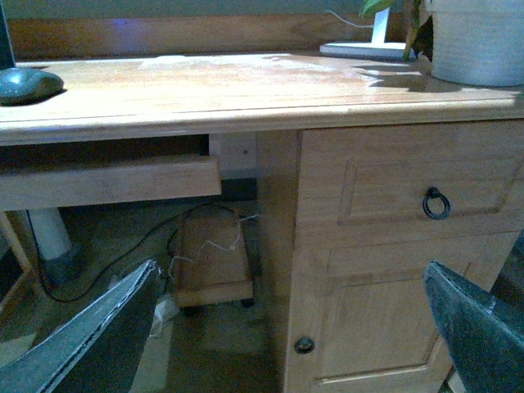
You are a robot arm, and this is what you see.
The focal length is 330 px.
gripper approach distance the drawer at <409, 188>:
33 centimeters
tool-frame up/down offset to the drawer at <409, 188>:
15 centimeters down
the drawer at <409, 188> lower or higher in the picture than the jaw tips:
higher
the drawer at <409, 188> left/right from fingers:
20 centimeters right
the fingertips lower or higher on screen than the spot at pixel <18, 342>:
higher
